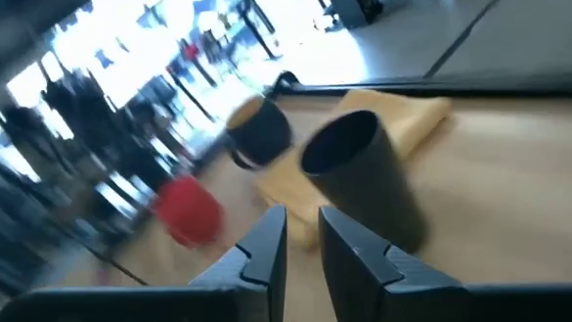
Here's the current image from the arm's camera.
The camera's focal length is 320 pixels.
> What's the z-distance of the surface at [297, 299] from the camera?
1.1 ft
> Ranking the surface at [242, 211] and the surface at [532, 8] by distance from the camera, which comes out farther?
the surface at [532, 8]
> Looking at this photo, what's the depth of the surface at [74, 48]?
10.2 ft
